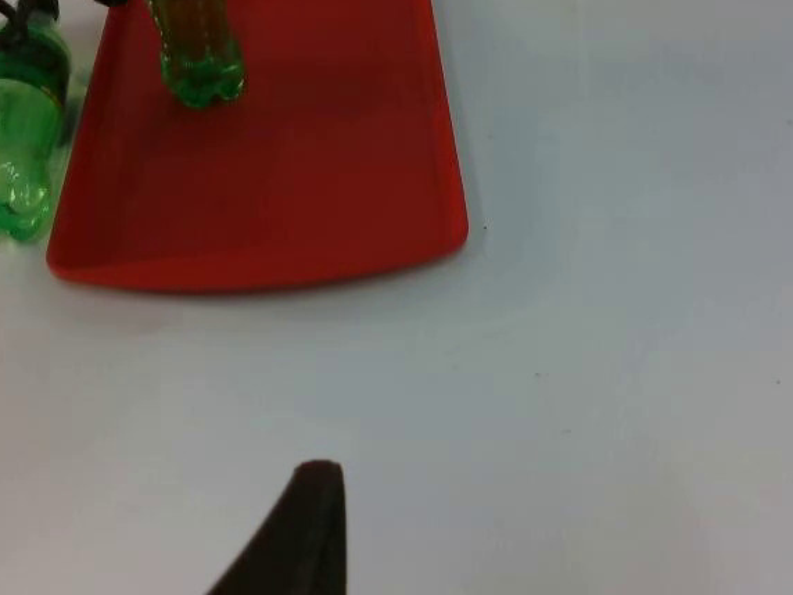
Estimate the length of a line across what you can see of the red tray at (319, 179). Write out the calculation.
Actual span: about 25.5 cm
Edge pixels: (79, 133), (443, 88)
Apparent span = sqrt((443 - 79)^2 + (133 - 88)^2) = 367 px
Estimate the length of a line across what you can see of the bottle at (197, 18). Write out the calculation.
Actual span: about 4.5 cm
Edge pixels: (157, 26), (224, 14)
Apparent span = sqrt((224 - 157)^2 + (26 - 14)^2) = 68 px
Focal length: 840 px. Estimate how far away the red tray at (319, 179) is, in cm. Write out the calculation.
Depth = focal length * actual span / apparent span = 840 * 25.5 / 367 = 58.4 cm
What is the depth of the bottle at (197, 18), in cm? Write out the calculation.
Depth = focal length * actual span / apparent span = 840 * 4.5 / 68 = 55.6 cm
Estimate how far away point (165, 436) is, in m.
0.441
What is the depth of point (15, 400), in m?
0.459
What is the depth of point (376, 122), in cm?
59.3
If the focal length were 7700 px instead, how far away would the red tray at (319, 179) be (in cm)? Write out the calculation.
Depth = focal length * actual span / apparent span = 7700 * 25.5 / 367 = 535.0 cm
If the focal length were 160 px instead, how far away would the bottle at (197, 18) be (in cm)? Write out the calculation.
Depth = focal length * actual span / apparent span = 160 * 4.5 / 68 = 10.6 cm
